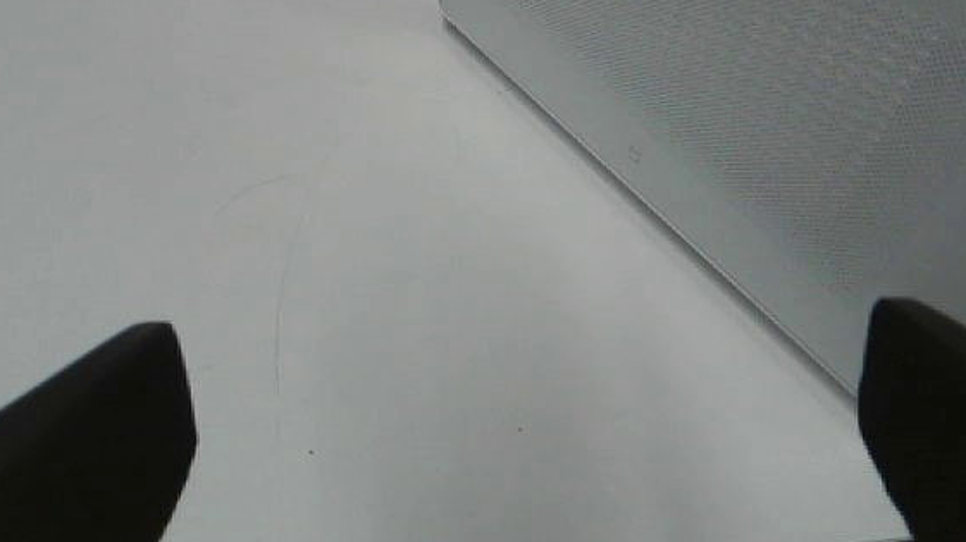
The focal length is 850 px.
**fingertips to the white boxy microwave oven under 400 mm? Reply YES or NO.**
YES

